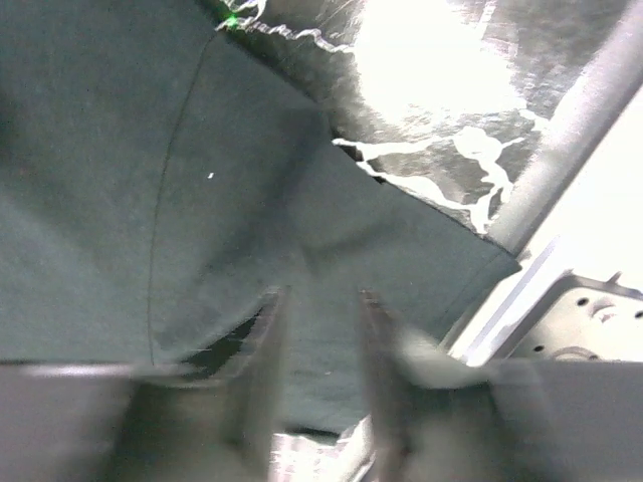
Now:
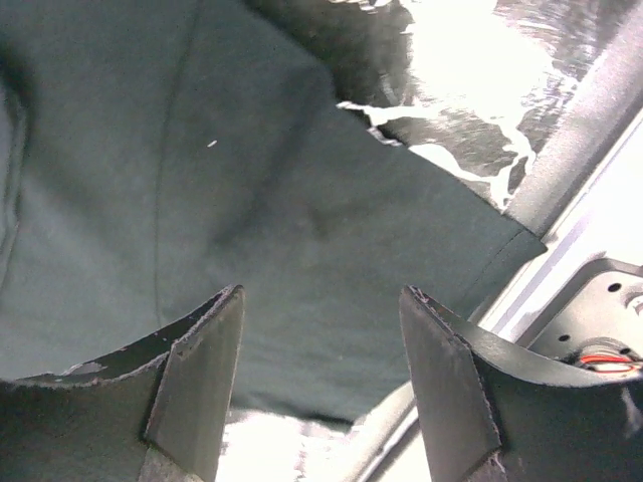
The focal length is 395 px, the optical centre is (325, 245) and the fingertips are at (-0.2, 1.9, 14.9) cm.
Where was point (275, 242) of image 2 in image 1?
[269, 271]
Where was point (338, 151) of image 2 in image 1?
[331, 184]
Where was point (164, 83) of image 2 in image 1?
[166, 124]
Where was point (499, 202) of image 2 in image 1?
[479, 227]
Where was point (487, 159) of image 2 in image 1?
[468, 189]
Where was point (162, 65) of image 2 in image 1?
[165, 107]
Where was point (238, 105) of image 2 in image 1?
[237, 142]
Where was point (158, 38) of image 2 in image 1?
[162, 83]
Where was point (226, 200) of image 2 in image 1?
[221, 230]
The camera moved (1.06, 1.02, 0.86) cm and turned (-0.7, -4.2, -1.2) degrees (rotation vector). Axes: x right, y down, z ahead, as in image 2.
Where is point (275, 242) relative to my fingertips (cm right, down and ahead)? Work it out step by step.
Same point in image 1: (269, 271)
Lens distortion: small
Corrected for the turn = (269, 271) rotated by (0.7, 4.2, 1.2) degrees = (298, 265)
Disparity in x = 298 - 275 = 23 px
Pixels from centre = 298 - 325 = -27 px
Depth = (focal length · move right - pixels from centre · move ahead) / disparity = (395 · 1.06 - (-27) · 0.86) / 23 = (418.7 - (-23.22)) / 23 = 441.92 / 23 = 19.2 cm
Right of the camera = (x - centre x) · depth / focal length = (275 - 325) · 19.2 / 395 = -2.4 cm
Down from the camera = (y - centre y) · depth / focal length = (242 - 245) · 19.2 / 395 = -0.1 cm
From the fingertips = (right, down, depth) - fingertips = (-2.4, -0.1, 19.2) - (-0.2, 1.9, 14.9) = (-2.2, -2.0, 4.3) cm
Would the fingertips close on that exact spot? no
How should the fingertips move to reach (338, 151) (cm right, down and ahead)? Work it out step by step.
Same point in image 1: (331, 184)
Lens distortion: small
Corrected for the turn = (331, 184) rotated by (0.7, 4.2, 1.2) degrees = (361, 179)
Disparity in y = 179 - 151 = 28 px
Pixels from centre = 179 - 245 = -66 px
Depth = (focal length · move down - pixels from centre · move ahead) / disparity = (395 · 1.02 - (-66) · 0.86) / 28 = (402.9 - (-56.76)) / 28 = 459.66 / 28 = 16.4 cm
Right of the camera = (x - centre x) · depth / focal length = (338 - 325) · 16.4 / 395 = 0.5 cm
Down from the camera = (y - centre y) · depth / focal length = (151 - 245) · 16.4 / 395 = -3.9 cm
From the fingertips = (right, down, depth) - fingertips = (0.5, -3.9, 16.4) - (-0.2, 1.9, 14.9) = (0.7, -5.8, 1.5) cm
Would the fingertips close on that exact spot? no
